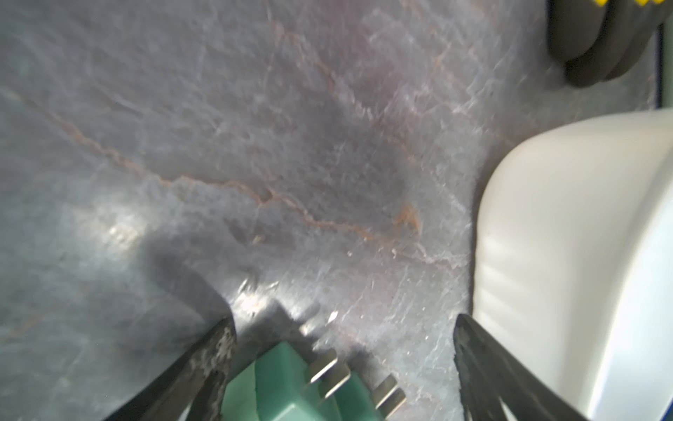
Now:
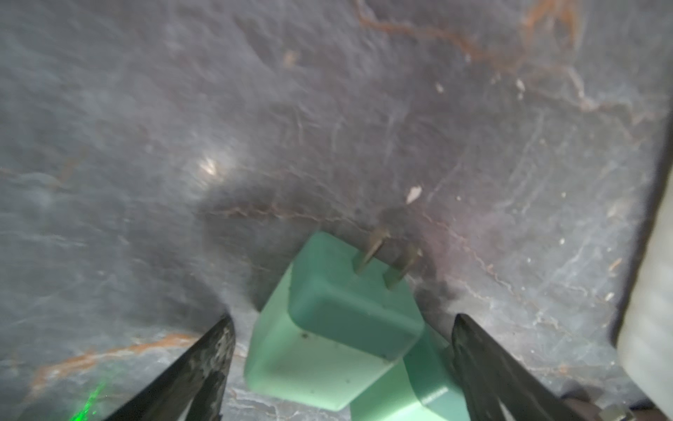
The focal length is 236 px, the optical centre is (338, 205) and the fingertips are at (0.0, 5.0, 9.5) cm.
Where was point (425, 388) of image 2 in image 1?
out of view
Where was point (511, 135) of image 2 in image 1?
[391, 277]
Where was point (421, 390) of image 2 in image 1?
out of view
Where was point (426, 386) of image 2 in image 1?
out of view
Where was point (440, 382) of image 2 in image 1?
out of view
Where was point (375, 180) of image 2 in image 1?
[306, 310]
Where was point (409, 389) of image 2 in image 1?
out of view
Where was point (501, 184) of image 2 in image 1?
[387, 305]
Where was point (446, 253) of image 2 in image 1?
[354, 355]
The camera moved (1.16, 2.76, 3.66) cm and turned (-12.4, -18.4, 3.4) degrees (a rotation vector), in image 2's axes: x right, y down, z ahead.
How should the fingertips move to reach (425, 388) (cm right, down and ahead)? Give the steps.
In image 1: out of view, so can't triangulate
Estimated depth ≈ 8.4 cm
Right of the camera ≈ 3.1 cm
Down from the camera ≈ 6.1 cm
Offset = (right, down, depth) - fingertips = (3.1, 6.1, 8.4) - (0.0, 5.0, 9.5) = (3.1, 1.1, -1.1) cm
Between the fingers? maybe
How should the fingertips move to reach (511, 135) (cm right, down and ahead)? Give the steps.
In image 1: (391, 277)
Lens distortion: small, but non-square pixels can throw off triangulation
Estimated depth ≈ 7.5 cm
Right of the camera = (x - centre x) × depth / focal length = (511 - 338) × 7.5 / 236 = 5.5 cm
Down from the camera = (y - centre y) × depth / focal length = (135 - 205) × 7.5 / 236 = -2.2 cm
Offset = (right, down, depth) - fingertips = (5.5, -2.2, 7.5) - (0.0, 5.0, 9.5) = (5.5, -7.2, -2.0) cm
Between the fingers? no
